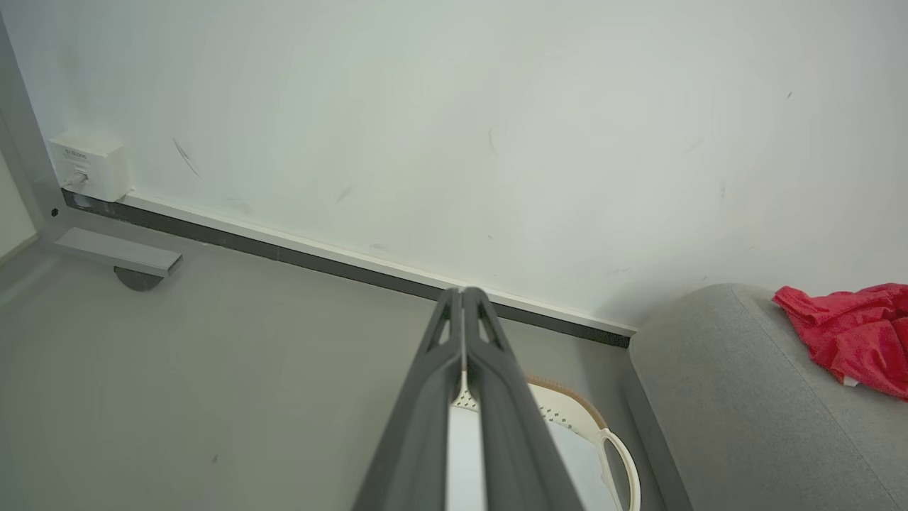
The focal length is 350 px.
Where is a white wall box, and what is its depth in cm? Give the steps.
Location: (89, 163)
Edges: (81, 132), (97, 199)
Apparent size = sqrt((97 - 81)**2 + (199 - 132)**2) = 69 px
True size ~ 10.8 cm
Depth = focal length * true size / apparent size = 350 * 10.8 / 69 = 54.8 cm
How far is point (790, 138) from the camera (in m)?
0.54
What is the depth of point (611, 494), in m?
0.44
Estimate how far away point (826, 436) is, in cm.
38.5
